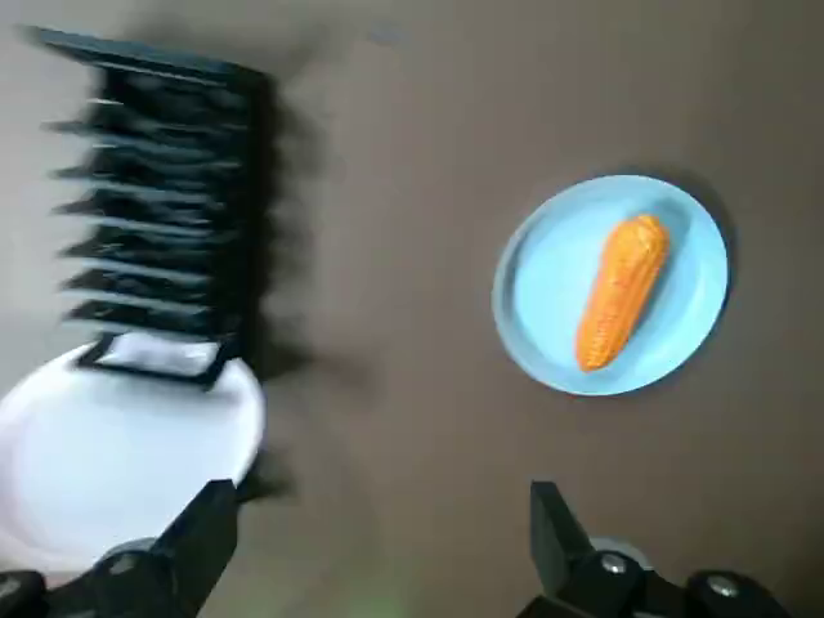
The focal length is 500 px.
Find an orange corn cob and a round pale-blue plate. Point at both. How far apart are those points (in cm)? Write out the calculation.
Orange corn cob: pixel (634, 256), depth ≈ 36.2 cm
Round pale-blue plate: pixel (547, 269), depth ≈ 41.0 cm
Gap across the image ≈ 5.1 cm
Depth gap = 41.0 - 36.2 = 4.8 cm
Total distance = sqrt(gap across the image^2 + depth gap^2) = sqrt(5.1^2 + 4.8^2) = 7.0 cm
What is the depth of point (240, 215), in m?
0.377
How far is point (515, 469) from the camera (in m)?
0.484
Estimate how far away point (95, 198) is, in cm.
35.4
